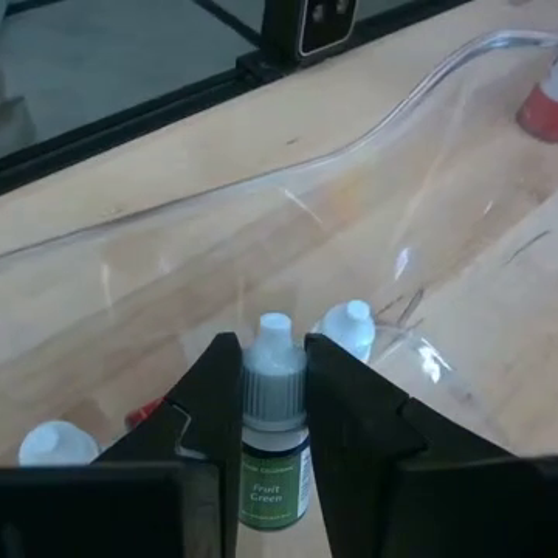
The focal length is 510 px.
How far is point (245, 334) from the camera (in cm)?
18.2
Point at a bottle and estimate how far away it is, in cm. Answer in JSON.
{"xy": [275, 475], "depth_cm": 9.8}
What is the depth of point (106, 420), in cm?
15.9
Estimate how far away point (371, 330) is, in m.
0.13
